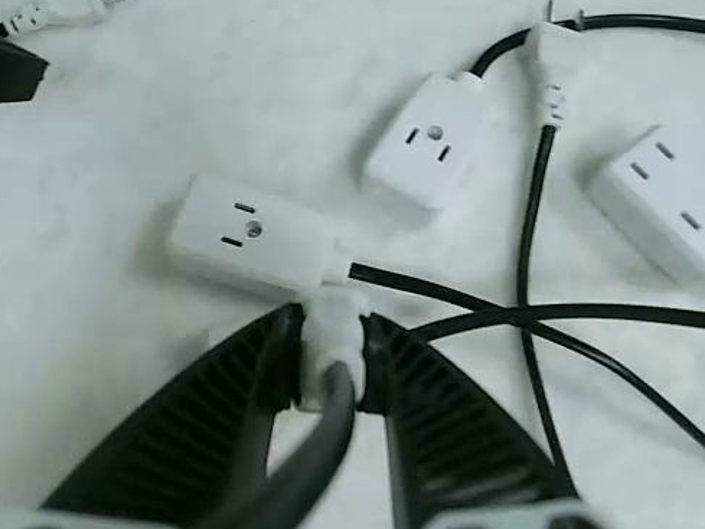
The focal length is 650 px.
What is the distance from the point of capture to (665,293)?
0.723 feet

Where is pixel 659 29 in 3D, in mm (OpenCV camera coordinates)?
(121, -93, 258)

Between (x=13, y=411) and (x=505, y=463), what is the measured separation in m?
0.17

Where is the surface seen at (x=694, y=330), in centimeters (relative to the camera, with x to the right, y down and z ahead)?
(11.1, 2.1, 21.7)

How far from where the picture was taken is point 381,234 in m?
0.23

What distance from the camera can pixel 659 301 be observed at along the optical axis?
220 mm

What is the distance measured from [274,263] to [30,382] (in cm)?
8.6

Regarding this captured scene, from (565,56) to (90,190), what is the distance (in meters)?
0.18

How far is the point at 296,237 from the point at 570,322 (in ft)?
0.31

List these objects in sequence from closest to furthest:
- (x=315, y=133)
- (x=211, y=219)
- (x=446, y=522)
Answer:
(x=446, y=522) → (x=211, y=219) → (x=315, y=133)

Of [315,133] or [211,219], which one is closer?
[211,219]

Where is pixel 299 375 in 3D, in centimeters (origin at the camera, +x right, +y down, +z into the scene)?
(-1.0, 2.2, 12.9)

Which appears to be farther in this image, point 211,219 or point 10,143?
point 10,143

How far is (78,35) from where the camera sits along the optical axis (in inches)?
10.11

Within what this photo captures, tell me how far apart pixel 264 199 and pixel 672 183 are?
0.13 m

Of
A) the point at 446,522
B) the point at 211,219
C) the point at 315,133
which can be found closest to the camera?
the point at 446,522

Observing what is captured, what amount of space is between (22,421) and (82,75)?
5.11 inches

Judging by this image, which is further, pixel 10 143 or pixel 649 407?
pixel 10 143

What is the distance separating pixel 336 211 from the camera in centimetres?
22.7

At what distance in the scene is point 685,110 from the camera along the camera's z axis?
0.25 metres

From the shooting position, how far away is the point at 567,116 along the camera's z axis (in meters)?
0.24

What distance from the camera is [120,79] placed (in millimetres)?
248

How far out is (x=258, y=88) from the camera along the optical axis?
0.24 metres
